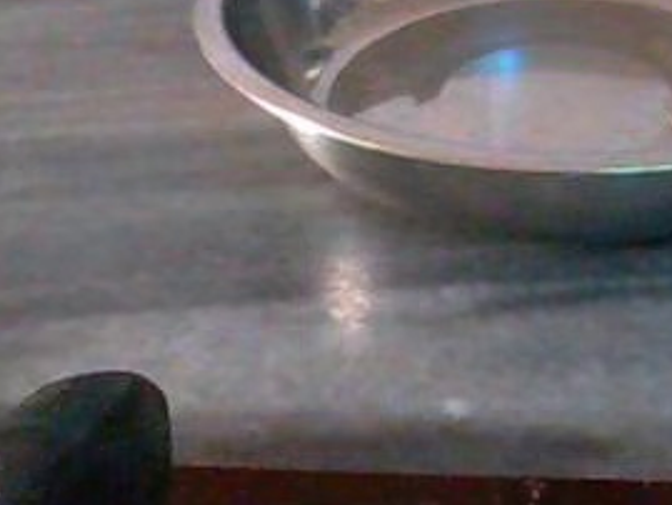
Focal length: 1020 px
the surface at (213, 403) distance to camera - 16.7 centimeters
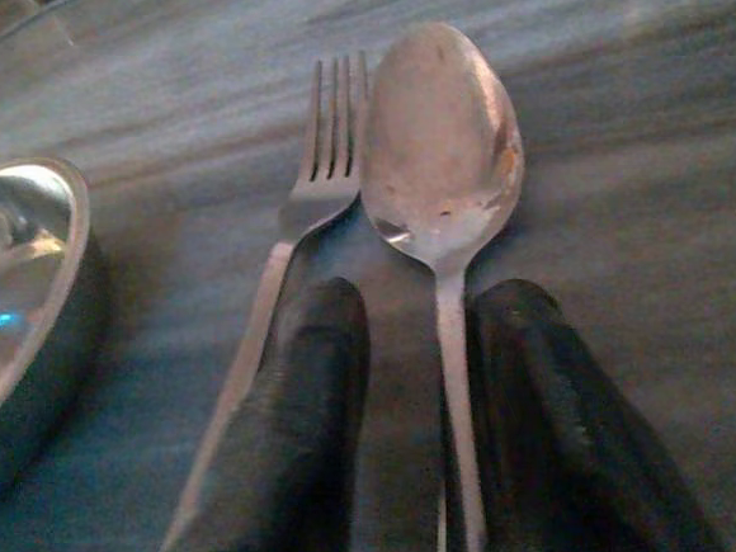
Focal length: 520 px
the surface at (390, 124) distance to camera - 13.2 centimeters
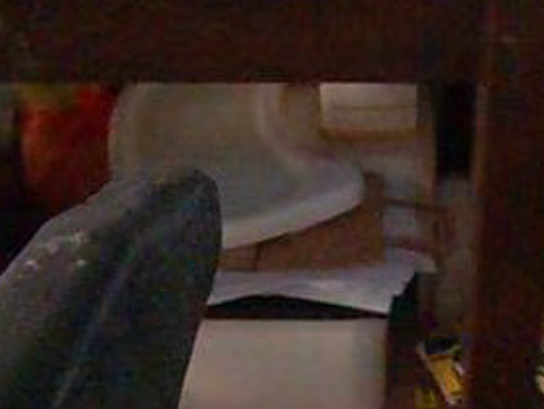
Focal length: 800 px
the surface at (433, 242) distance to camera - 94.4 centimeters
